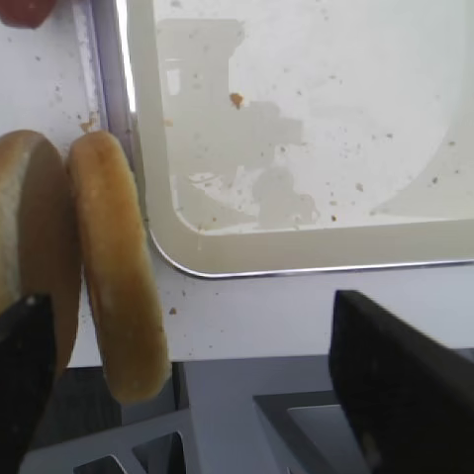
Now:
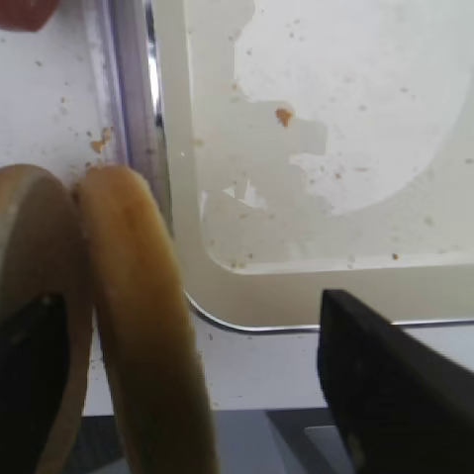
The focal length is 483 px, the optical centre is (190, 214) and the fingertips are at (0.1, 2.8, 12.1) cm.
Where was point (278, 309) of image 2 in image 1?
[237, 260]
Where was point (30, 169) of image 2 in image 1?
[35, 133]
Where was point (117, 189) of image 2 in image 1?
[94, 141]
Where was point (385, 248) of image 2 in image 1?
[326, 212]
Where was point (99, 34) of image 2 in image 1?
[86, 33]
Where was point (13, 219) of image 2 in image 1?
[27, 162]
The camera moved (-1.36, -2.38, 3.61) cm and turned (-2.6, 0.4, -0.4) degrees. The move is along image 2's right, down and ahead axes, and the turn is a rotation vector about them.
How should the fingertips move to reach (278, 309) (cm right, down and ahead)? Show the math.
Match in image 1: (237, 260)
Lens distortion: small
Corrected for the turn = (237, 260) rotated by (2.6, -0.4, 0.4) degrees = (233, 238)
Parallax in y = 238 - 309 = -71 px
Pixels from centre = 238 - 214 = 24 px
Depth = (focal length * move down - pixels from centre * move ahead) / parallax = (483 * (-2.38) - 24 * 3.61) / (-71) = (-1149.54 - 86.64) / (-71) = -1236.18 / (-71) = 17.4 cm
Right of the camera = (x - centre x) * depth / focal length = (278 - 190) * 17.4 / 483 = 3.2 cm
Down from the camera = (y - centre y) * depth / focal length = (309 - 214) * 17.4 / 483 = 3.4 cm
Offset = (right, down, depth) - fingertips = (3.2, 3.4, 17.4) - (0.1, 2.8, 12.1) = (3.1, 0.6, 5.3) cm
If I closed now, would that point be between the fingertips? no
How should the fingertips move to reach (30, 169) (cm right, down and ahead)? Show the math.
Match in image 1: (35, 133)
Lens distortion: small
Corrected for the turn = (35, 133) rotated by (2.6, -0.4, 0.4) degrees = (31, 109)
Parallax in y = 109 - 169 = -60 px
Pixels from centre = 109 - 214 = -105 px
Depth = (focal length * move down - pixels from centre * move ahead) / parallax = (483 * (-2.38) - (-105) * 3.61) / (-60) = (-1149.54 - (-379.05)) / (-60) = -770.49 / (-60) = 12.8 cm
Right of the camera = (x - centre x) * depth / focal length = (30 - 190) * 12.8 / 483 = -4.2 cm
Down from the camera = (y - centre y) * depth / focal length = (169 - 214) * 12.8 / 483 = -1.2 cm
Offset = (right, down, depth) - fingertips = (-4.2, -1.2, 12.8) - (0.1, 2.8, 12.1) = (-4.3, -4.0, 0.7) cm
If I closed now, would that point be between the fingertips? no
